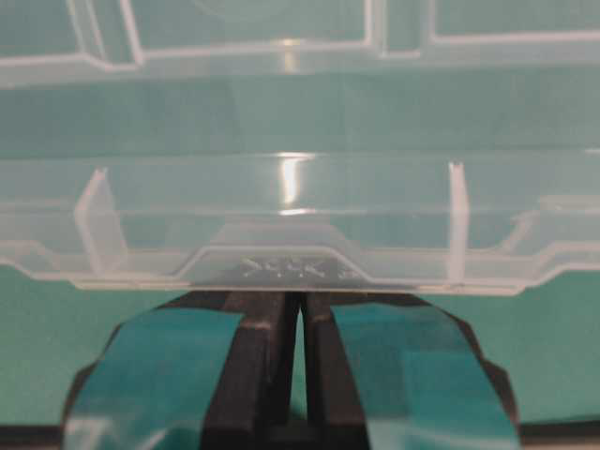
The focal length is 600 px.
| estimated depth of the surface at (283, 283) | 0.103 m |
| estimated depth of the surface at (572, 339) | 0.320 m |
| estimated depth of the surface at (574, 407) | 0.338 m |
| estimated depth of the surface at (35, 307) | 0.312 m |
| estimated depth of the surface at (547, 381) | 0.331 m |
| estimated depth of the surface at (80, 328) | 0.318 m |
